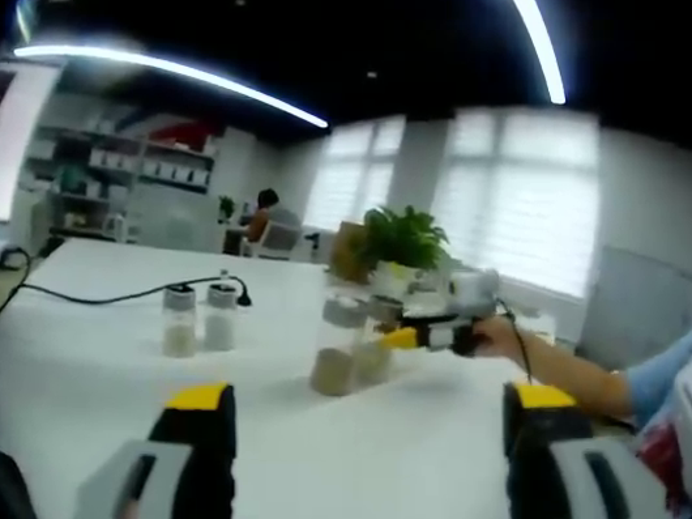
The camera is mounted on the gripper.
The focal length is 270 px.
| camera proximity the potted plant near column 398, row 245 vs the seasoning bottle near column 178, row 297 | the seasoning bottle |
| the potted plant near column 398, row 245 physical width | 34.3 centimeters |
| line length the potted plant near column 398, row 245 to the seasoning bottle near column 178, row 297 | 86.5 centimeters |
